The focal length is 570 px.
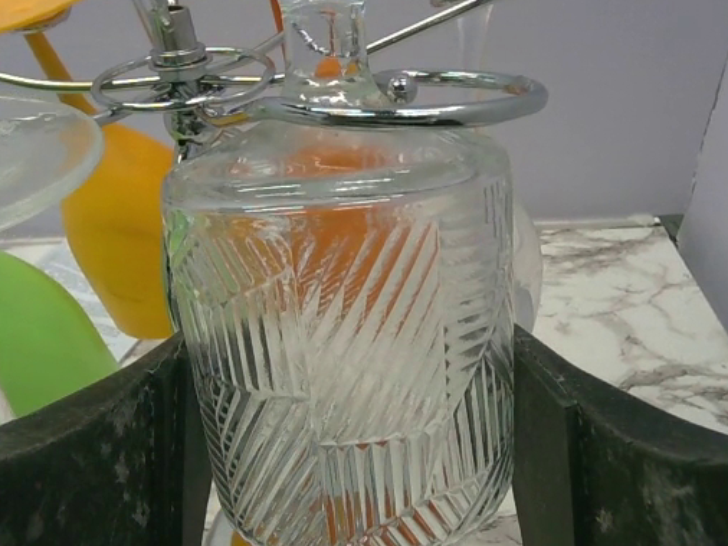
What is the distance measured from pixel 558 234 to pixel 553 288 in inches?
3.92

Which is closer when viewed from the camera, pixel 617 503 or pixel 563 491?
pixel 617 503

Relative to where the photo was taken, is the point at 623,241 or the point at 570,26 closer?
the point at 570,26

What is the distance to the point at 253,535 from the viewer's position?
4.27 inches

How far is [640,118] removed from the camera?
590 mm

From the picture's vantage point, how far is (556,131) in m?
0.60

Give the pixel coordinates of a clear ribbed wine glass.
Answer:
[343, 359]

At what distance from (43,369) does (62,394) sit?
0.01 meters

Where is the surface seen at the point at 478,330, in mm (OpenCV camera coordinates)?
(21, 10, 101)

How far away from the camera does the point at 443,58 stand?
0.56 metres

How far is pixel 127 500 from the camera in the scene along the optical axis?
3.60 inches

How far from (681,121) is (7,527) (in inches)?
26.63

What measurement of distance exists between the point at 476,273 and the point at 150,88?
0.421 feet

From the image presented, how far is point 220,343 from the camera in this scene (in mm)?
98

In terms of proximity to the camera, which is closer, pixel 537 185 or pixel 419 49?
pixel 419 49

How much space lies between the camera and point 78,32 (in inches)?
22.05

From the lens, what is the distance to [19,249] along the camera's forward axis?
0.72 metres

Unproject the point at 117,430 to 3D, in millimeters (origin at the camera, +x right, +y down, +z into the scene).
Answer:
(-38, 24, 88)
